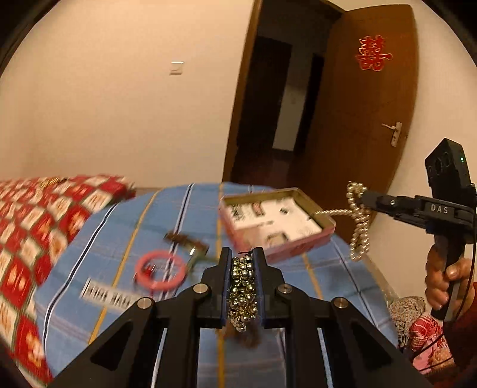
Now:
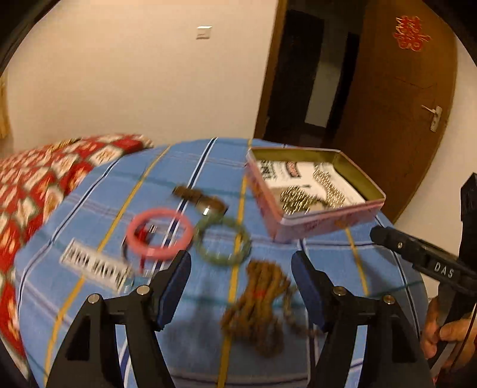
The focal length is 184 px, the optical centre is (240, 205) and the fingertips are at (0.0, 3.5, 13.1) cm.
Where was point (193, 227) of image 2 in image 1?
[185, 264]
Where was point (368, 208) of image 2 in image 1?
[321, 236]
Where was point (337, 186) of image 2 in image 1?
[296, 218]
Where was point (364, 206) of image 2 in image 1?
[318, 234]
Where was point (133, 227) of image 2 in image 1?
[140, 266]
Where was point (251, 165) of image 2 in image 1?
[222, 210]
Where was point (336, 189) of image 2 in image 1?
[295, 221]
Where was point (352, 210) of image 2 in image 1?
[308, 240]
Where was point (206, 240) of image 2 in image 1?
[196, 273]
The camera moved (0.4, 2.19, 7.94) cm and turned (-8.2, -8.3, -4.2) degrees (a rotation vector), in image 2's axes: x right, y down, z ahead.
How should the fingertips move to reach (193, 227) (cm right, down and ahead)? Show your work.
In image 1: (185, 264)
Lens distortion: too large to triangulate
Estimated depth ≈ 21.2 cm
Right of the camera ≈ -5.6 cm
Down from the camera ≈ 2.6 cm
From the fingertips = (right, down, depth) - fingertips = (-5.6, 2.6, 21.2) - (0.0, 3.5, 13.1) = (-5.6, -0.9, 8.1) cm
Would the fingertips close on that exact spot? no
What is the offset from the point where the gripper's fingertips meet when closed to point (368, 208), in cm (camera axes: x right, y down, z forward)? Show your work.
In image 1: (321, 236)
Lens distortion: too large to triangulate
Estimated depth ≈ 22.0 cm
Right of the camera ≈ 18.6 cm
Down from the camera ≈ 0.4 cm
From the fingertips = (right, down, depth) - fingertips = (18.6, 0.4, 22.0) - (0.0, 3.5, 13.1) = (18.6, -3.1, 8.9) cm
Would the fingertips close on that exact spot? no
